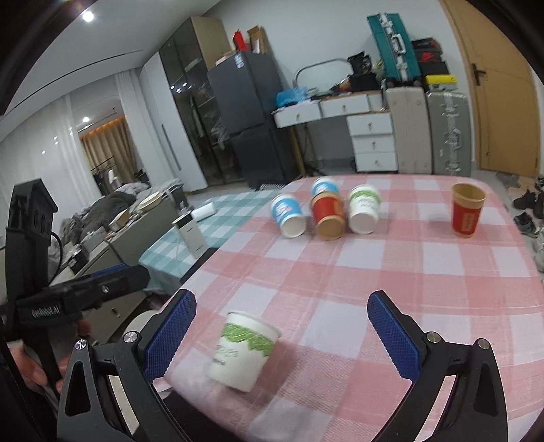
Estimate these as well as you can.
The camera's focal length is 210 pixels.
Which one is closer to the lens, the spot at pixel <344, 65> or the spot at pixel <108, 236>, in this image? spot at pixel <108, 236>
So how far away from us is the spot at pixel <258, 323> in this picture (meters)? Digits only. 0.21
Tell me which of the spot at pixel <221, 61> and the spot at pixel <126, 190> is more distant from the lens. spot at pixel <126, 190>
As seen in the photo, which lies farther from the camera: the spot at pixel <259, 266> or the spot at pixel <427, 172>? spot at pixel <427, 172>
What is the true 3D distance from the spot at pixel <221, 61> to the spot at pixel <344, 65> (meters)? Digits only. 1.21
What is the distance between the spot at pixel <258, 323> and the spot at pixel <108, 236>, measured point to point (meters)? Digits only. 1.17
